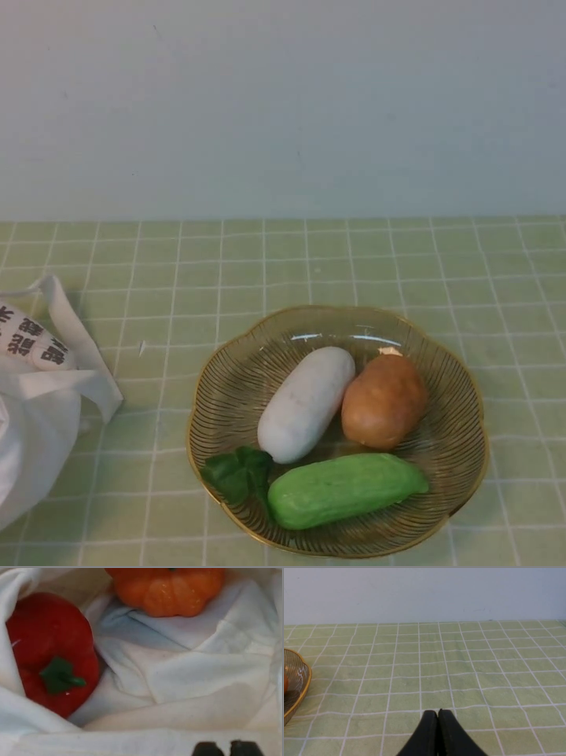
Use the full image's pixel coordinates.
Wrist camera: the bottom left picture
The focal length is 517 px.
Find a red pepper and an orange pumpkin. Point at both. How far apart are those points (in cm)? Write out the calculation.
Red pepper: pixel (52, 650), depth ≈ 26.7 cm
Orange pumpkin: pixel (164, 588), depth ≈ 28.1 cm
Gap across the image ≈ 6.5 cm
Depth gap = 28.1 − 26.7 = 1.4 cm
Straight-line distance = √(gap across the image² + depth gap²) = √(6.5² + 1.4²) = 6.6 cm
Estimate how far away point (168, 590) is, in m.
0.281
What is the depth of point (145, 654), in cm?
30.4
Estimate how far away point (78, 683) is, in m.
0.287
